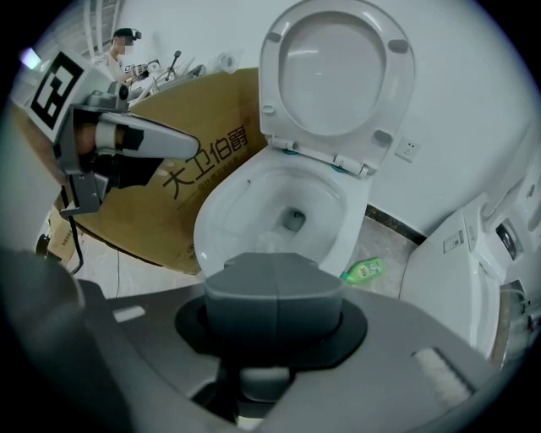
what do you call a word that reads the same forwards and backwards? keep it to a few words a palindrome
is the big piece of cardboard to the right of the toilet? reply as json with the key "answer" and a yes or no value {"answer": "no"}
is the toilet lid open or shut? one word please open
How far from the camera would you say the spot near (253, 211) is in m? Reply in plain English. From the lens, the spot near (253, 211) is about 0.427 m away.
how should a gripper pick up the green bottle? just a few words grip its middle without squeezing hard
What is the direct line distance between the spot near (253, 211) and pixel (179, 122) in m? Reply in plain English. Between the spot near (253, 211) and pixel (179, 122), the distance is 0.341 m.
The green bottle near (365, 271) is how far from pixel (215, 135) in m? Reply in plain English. As the crow flies, pixel (215, 135) to the green bottle near (365, 271) is 0.808 m.
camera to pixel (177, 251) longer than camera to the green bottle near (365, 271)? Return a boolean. false
